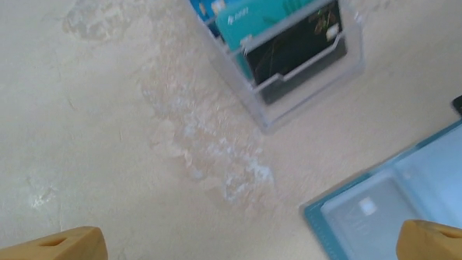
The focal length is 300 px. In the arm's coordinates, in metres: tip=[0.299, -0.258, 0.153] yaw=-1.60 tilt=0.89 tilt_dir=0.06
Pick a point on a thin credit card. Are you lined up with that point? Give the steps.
Thin credit card: pixel (277, 53)
Spot straight below the gripper: (267, 253)
Gap right in the image: about 0.013 m
Gap up in the image: about 0.138 m
Image right, in the arm's axes = (cos(yaw), sin(yaw)) = (cos(-1.60), sin(-1.60)) = (-0.029, -1.000)
Image up, in the arm's axes = (-sin(yaw), cos(yaw)) = (1.000, -0.029)
Move = gap right * image right + gap up * image up = 0.013 * (-0.029, -1.000) + 0.138 * (1.000, -0.029) = (0.138, -0.017) m
Goal = tip + move = (0.299, -0.258) + (0.138, -0.017) = (0.437, -0.275) m
Length of the move = sqrt(0.138^2 + (-0.017)^2) = 0.139 m
Lined up (within 0.02 m)? 0.139 >= 0.02, so no
